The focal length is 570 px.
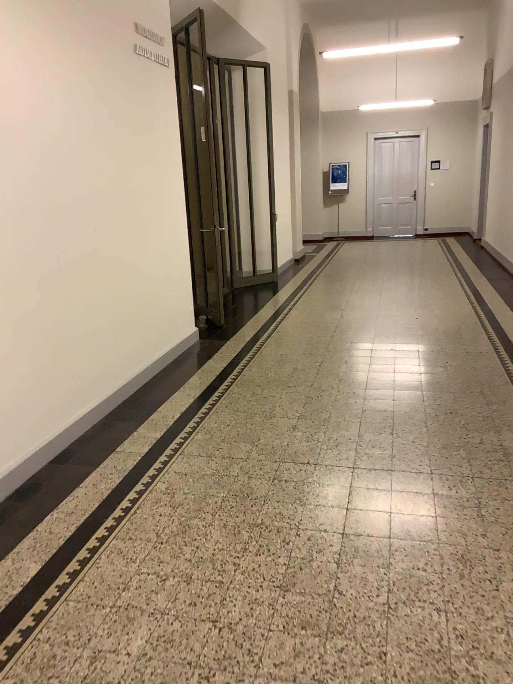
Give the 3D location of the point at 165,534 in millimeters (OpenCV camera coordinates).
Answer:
(-403, 897, 2559)

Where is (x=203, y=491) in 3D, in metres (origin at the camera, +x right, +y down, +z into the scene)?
(-0.27, 0.80, 2.90)

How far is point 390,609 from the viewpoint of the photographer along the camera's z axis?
2059mm

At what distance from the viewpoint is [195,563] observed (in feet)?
7.72

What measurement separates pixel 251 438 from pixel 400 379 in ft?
4.73

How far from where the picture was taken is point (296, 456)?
3230 millimetres

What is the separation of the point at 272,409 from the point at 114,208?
1.81 m

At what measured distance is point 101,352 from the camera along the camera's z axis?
3.94 meters

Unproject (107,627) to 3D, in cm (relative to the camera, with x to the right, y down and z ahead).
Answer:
(-53, 105, 203)

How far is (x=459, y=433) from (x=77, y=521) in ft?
7.26

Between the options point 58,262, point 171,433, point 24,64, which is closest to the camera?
point 24,64

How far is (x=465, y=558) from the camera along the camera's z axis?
2.31 metres

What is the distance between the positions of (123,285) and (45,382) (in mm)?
1144

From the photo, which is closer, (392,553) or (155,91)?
(392,553)

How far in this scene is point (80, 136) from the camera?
3613mm

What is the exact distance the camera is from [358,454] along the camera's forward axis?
323cm

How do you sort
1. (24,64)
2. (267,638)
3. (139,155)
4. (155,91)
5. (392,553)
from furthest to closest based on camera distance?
(155,91) > (139,155) > (24,64) > (392,553) > (267,638)

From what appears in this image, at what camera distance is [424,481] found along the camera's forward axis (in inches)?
114

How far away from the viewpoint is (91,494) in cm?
294

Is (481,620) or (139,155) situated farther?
(139,155)

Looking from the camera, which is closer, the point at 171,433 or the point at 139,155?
the point at 171,433

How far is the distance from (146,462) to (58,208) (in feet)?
5.19

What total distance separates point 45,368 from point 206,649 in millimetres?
1927
